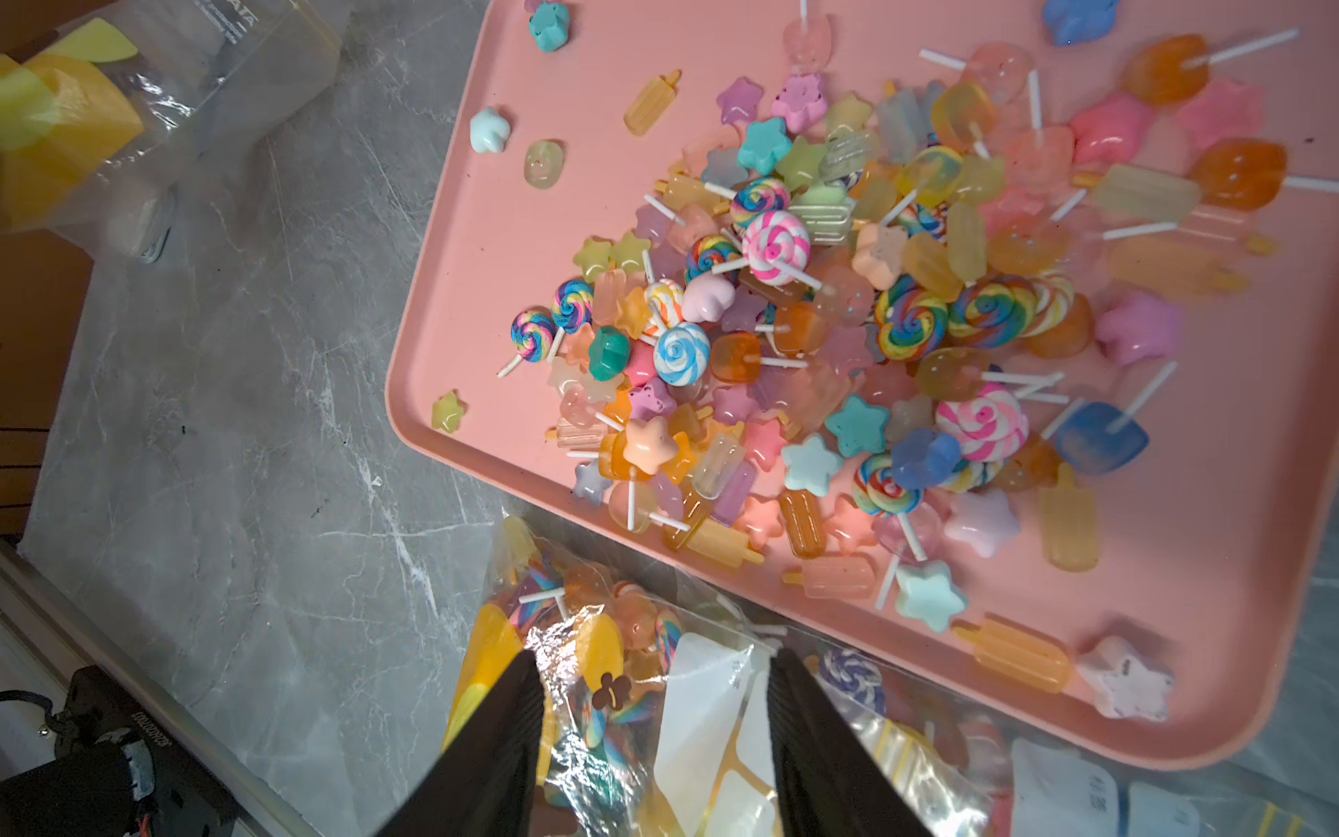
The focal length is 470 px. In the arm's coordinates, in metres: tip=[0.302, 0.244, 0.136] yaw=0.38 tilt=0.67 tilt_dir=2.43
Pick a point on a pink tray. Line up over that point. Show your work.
Pink tray: pixel (471, 239)
Where the gripper would land: (749, 568)
Error right in the picture: about -0.159 m
Error up in the picture: about 0.163 m
Picture right, in the arm's axes = (cos(yaw), sin(yaw)) = (cos(0.38), sin(0.38)) = (0.929, 0.371)
Picture up, in the arm's axes = (-sin(yaw), cos(yaw)) = (-0.371, 0.929)
Move = error right * picture right + error up * picture up = -0.159 * (0.929, 0.371) + 0.163 * (-0.371, 0.929) = (-0.208, 0.092) m
Goal = tip + move = (0.302, 0.244) + (-0.208, 0.092) = (0.094, 0.336) m
Distance to move = sqrt((-0.208)^2 + 0.092^2) = 0.227 m
Lined up before moving (within 0.02 m)? 0.227 >= 0.02, so no
